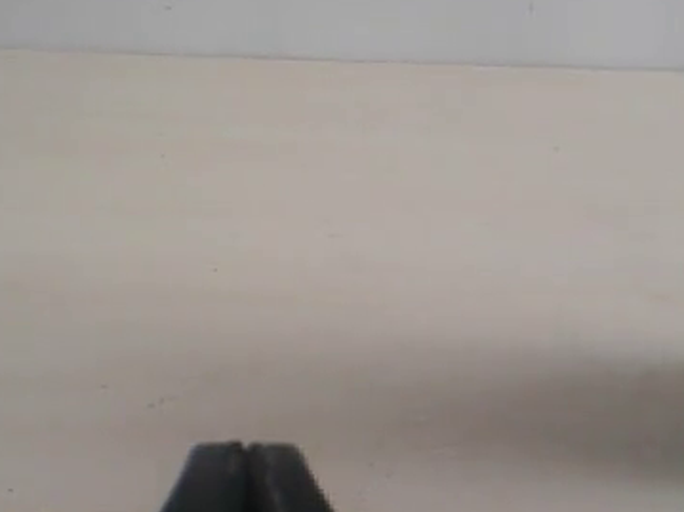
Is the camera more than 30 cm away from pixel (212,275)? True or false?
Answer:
true
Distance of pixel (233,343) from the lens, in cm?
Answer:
Roughly 41.8 cm from the viewpoint.
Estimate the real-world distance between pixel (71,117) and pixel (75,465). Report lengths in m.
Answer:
They're about 0.297 m apart.
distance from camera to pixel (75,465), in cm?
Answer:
Depth: 34.8 cm.
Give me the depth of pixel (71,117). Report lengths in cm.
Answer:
Estimated at 58.3 cm.
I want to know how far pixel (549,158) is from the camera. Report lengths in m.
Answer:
The depth is 0.595 m.
